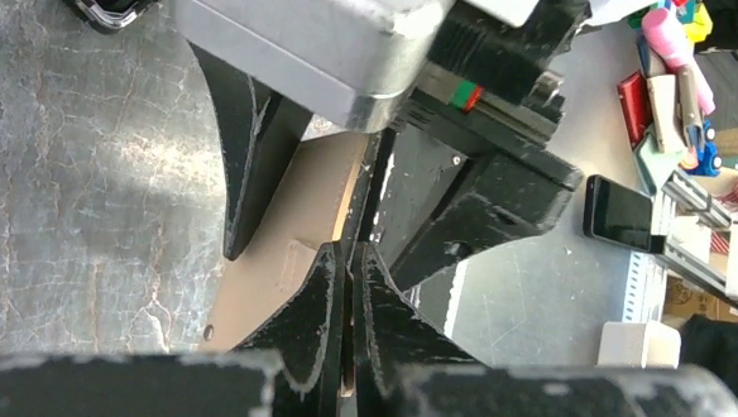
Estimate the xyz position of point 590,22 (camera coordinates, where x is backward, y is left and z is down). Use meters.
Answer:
(-0.414, -0.169, -0.143)

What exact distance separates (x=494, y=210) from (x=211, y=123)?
0.958 ft

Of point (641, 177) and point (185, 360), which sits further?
point (641, 177)

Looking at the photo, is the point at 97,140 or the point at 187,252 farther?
the point at 187,252

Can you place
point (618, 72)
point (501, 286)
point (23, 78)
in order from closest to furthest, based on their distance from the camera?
point (23, 78), point (501, 286), point (618, 72)

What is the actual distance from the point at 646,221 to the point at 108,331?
0.709m

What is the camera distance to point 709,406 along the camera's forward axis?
1.28 inches

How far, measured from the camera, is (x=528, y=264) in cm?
62.8

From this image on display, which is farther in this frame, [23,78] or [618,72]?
[618,72]

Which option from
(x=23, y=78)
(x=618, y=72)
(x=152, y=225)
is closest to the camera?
(x=23, y=78)

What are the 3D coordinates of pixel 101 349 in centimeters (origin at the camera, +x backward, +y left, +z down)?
(-34.4, 16.9, 8.9)

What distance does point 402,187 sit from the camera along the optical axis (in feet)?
1.659

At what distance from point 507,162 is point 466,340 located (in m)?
0.450

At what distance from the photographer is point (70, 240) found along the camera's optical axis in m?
0.332

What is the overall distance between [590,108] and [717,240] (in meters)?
0.460

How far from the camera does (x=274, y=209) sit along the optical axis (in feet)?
0.707

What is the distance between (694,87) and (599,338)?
0.373 metres

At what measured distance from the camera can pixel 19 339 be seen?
315 millimetres

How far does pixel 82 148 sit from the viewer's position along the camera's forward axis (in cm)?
33.5

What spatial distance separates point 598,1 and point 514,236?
328 millimetres

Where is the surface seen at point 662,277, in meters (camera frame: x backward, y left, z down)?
(-0.837, -0.444, 0.103)

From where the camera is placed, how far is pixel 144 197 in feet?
1.181

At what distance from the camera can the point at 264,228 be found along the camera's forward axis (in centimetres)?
21.8
